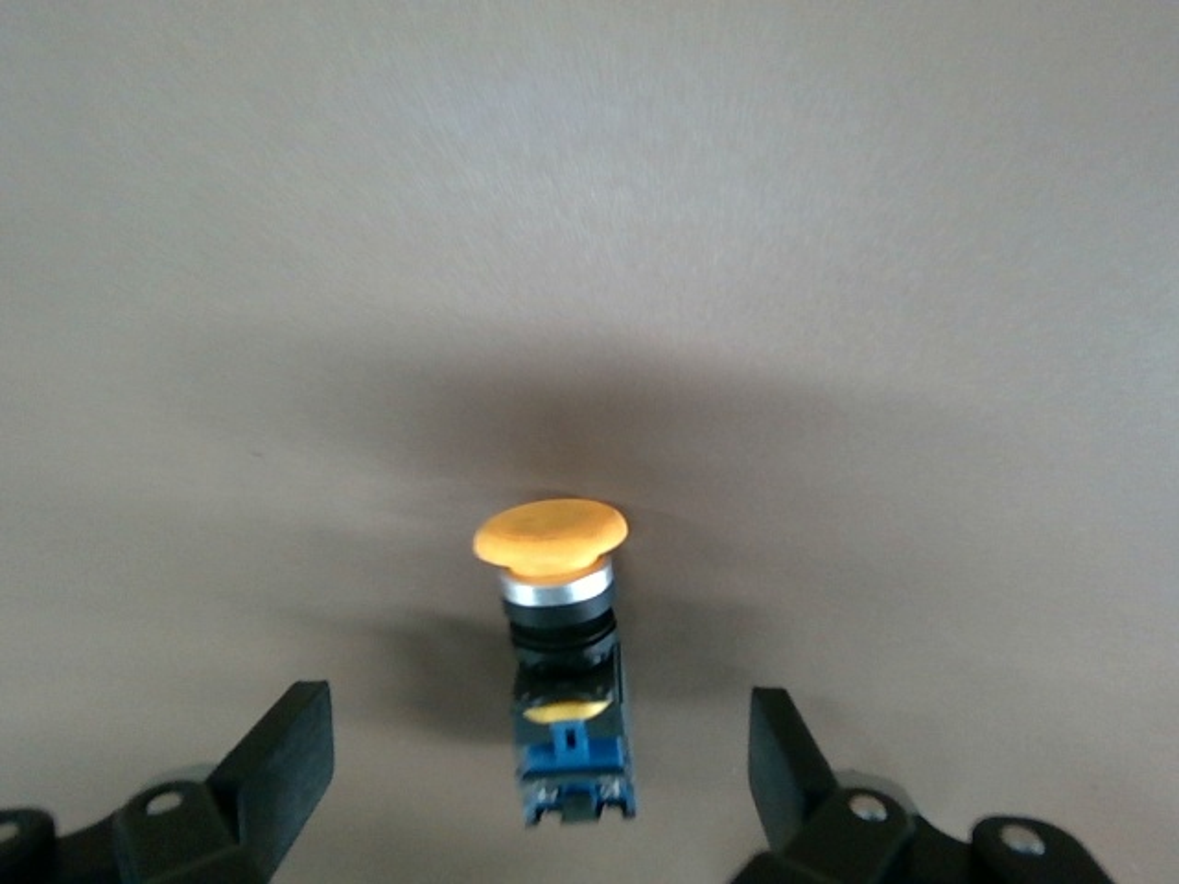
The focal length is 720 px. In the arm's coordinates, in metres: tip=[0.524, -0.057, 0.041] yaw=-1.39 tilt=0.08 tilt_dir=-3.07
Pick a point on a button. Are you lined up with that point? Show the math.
Button: at (553, 627)
Going straight down, the gripper lands at: (550, 671)
Offset right in the picture ≈ 0.001 m
Offset up in the picture ≈ 0.011 m
Picture right, in the arm's axes = (cos(yaw), sin(yaw)) = (cos(-1.39), sin(-1.39)) = (0.180, -0.984)
Picture up, in the arm's axes = (-sin(yaw), cos(yaw)) = (0.984, 0.180)
Move = offset right × picture right + offset up × picture up = 0.001 × (0.180, -0.984) + 0.011 × (0.984, 0.180) = (0.011, 0.001) m
Target = tip + move = (0.524, -0.057) + (0.011, 0.001) = (0.535, -0.056) m
Length of the move = √(0.011² + 0.001²) = 0.011 m
Lined up (within 0.02 m)? 0.011 < 0.02, so yes
